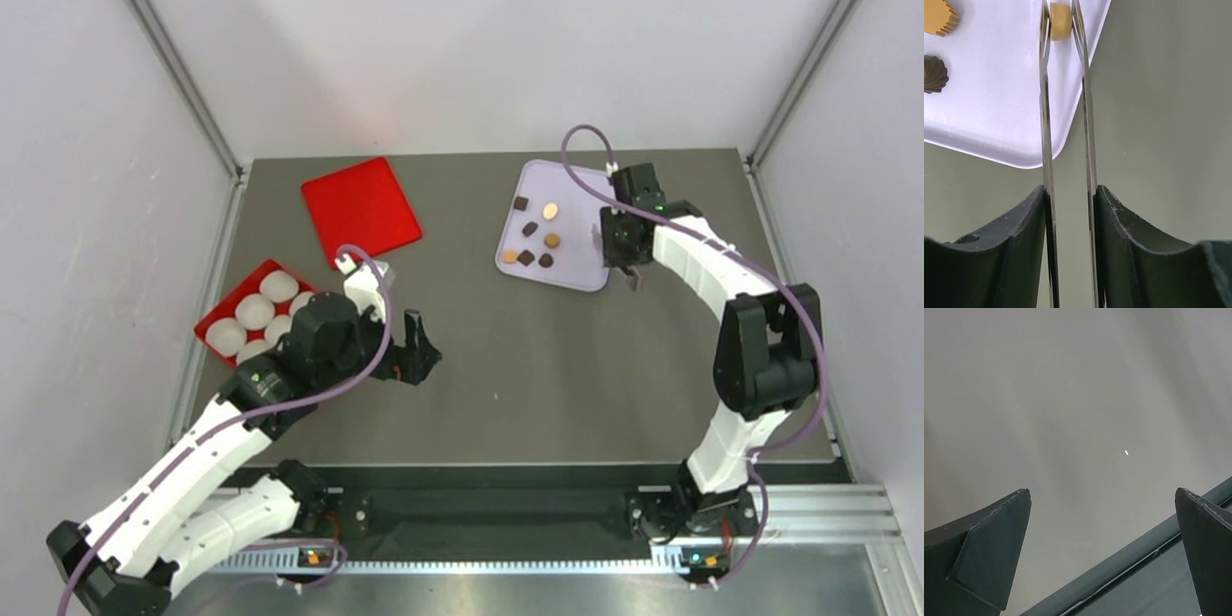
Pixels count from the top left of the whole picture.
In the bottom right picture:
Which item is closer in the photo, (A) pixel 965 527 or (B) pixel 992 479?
(A) pixel 965 527

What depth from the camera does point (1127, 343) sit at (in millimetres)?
375

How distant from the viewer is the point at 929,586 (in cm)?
6.8

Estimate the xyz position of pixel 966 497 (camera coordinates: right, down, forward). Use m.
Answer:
(-0.130, 0.042, 0.305)

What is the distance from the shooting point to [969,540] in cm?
8.7

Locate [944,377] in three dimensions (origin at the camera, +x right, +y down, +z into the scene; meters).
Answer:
(-0.157, -0.100, 0.309)

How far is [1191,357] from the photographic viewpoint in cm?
40.4

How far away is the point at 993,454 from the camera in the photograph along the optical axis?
1.035ft

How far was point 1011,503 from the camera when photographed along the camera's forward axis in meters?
0.124

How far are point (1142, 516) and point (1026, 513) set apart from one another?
252mm

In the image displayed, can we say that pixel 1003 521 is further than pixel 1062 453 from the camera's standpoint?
No

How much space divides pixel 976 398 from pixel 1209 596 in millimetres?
311

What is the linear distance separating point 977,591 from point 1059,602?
268 millimetres

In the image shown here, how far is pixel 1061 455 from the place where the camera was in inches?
13.24

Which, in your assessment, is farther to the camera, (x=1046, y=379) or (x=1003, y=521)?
(x=1046, y=379)

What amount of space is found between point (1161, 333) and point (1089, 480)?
0.872 feet

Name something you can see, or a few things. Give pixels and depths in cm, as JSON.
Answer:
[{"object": "dark rail", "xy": [1193, 520], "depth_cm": 11.4}]

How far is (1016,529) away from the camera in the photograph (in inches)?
5.12
